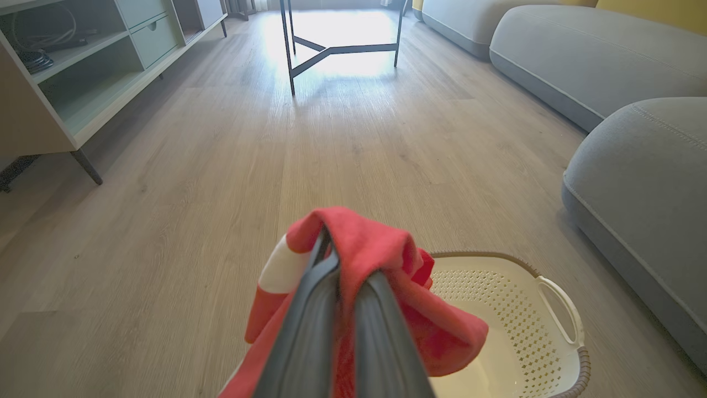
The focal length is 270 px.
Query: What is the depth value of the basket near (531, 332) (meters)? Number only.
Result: 0.449
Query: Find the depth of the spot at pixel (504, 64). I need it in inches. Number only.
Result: 55.6
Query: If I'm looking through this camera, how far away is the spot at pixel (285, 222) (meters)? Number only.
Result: 0.740
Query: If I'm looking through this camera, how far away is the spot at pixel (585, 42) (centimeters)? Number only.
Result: 96.8
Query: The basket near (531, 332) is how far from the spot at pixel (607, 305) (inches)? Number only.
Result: 10.6
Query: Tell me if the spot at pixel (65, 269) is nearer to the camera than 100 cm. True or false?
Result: True
